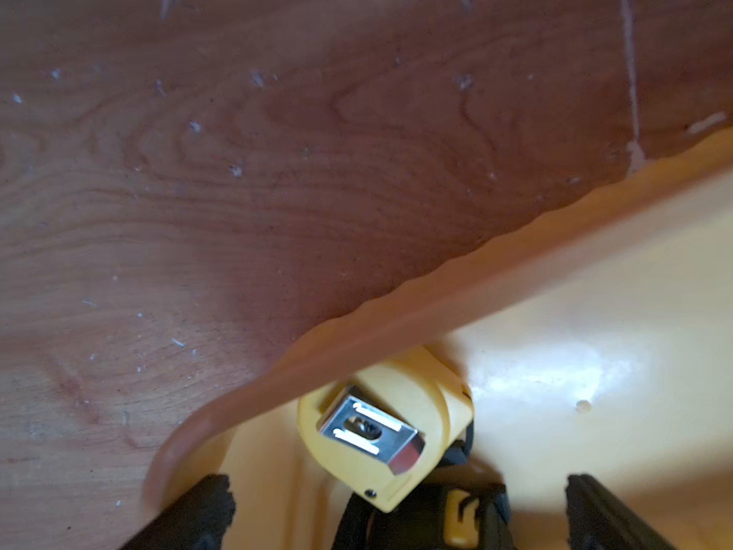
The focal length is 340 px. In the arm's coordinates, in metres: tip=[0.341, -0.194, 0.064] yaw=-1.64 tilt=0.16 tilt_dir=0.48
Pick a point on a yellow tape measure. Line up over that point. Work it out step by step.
Yellow tape measure: at (385, 430)
Where the gripper would land: (395, 437)
Error right in the image ~ -0.003 m
Error up in the image ~ 0.002 m
Image right, in the arm's axes = (cos(yaw), sin(yaw)) = (cos(-1.64), sin(-1.64)) = (-0.069, -0.998)
Image up, in the arm's axes = (-sin(yaw), cos(yaw)) = (0.998, -0.069)
Move = error right * image right + error up * image up = -0.003 * (-0.069, -0.998) + 0.002 * (0.998, -0.069) = (0.002, 0.003) m
Target = tip + move = (0.341, -0.194) + (0.002, 0.003) = (0.343, -0.191) m
Length of the move = sqrt(0.002**2 + 0.003**2) = 0.004 m
Already lined up (within 0.02 m)? 0.004 < 0.02, so yes
